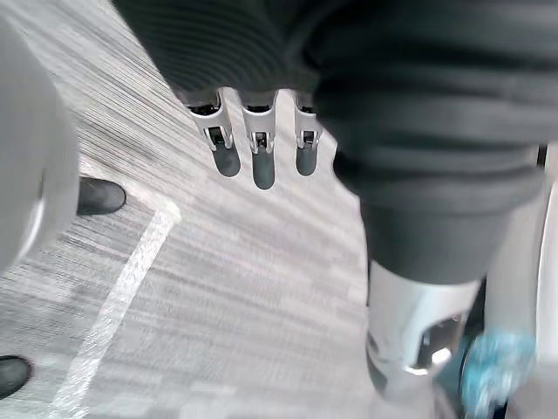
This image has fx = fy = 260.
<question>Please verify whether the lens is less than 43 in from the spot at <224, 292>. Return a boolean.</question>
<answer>True</answer>
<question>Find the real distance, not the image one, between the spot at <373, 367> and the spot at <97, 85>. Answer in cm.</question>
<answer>The distance is about 61.9 cm.</answer>
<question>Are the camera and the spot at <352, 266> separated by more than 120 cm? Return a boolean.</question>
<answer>False</answer>
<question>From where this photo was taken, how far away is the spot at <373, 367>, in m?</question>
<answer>Looks like 0.096 m.</answer>
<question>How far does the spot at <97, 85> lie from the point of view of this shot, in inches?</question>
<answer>Depth: 19.1 in.</answer>
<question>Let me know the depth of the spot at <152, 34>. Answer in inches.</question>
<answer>It's 2.6 in away.</answer>
